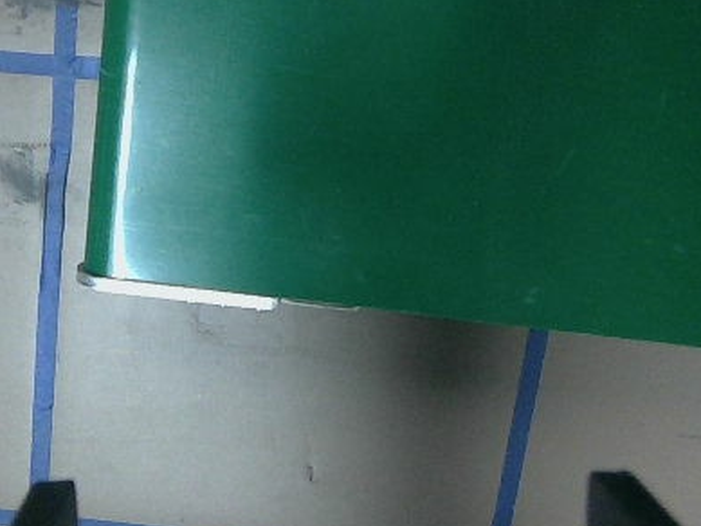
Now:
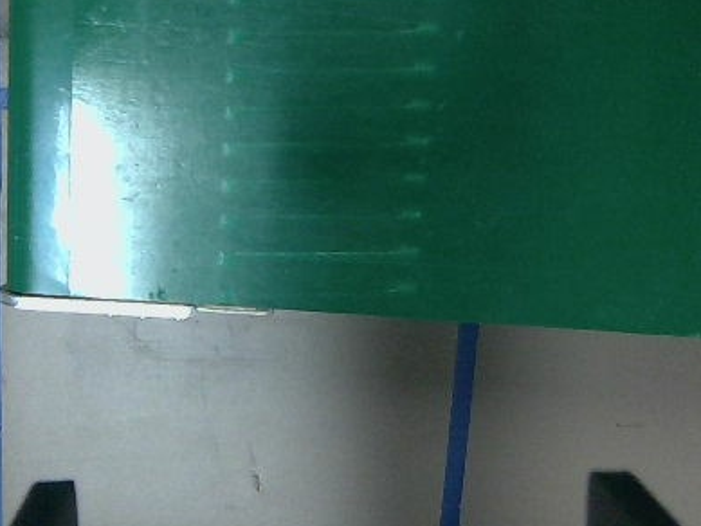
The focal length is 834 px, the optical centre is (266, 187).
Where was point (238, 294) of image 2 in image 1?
[327, 288]
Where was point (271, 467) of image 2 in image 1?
[326, 459]
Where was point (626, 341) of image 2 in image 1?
[696, 352]
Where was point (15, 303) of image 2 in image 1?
[93, 284]
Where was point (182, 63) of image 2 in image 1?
[288, 46]
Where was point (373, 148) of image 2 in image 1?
[479, 146]
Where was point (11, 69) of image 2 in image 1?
[104, 39]
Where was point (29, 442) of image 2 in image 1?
[81, 421]
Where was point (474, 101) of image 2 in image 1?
[588, 104]
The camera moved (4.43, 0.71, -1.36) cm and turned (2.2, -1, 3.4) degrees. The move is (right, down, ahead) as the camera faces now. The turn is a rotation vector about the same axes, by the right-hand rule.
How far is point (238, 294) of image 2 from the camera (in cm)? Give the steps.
Match in image 1: (327, 288)
Lens distortion: small
Corrected for the turn = (327, 288) rotated by (-2.2, 1, -3.4) degrees = (349, 317)
Parallax in x = 349 − 238 = 111 px
Pixels from centre = 349 − 266 = 83 px
Depth = (focal length × move right − pixels from centre × move ahead) / parallax = (834 × 4.43 − 83 × (-1.36)) / 111 = (3694.62 − (-112.88)) / 111 = 3807.5 / 111 = 34.3 cm
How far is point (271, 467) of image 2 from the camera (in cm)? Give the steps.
Match in image 1: (326, 459)
Lens distortion: small
Corrected for the turn = (326, 459) rotated by (-2.2, 1, -3.4) degrees = (359, 491)
Parallax in x = 359 − 271 = 88 px
Pixels from centre = 359 − 266 = 93 px
Depth = (focal length × move right − pixels from centre × move ahead) / parallax = (834 × 4.43 − 93 × (-1.36)) / 88 = (3694.62 − (-126.48)) / 88 = 3821.1 / 88 = 43.4 cm
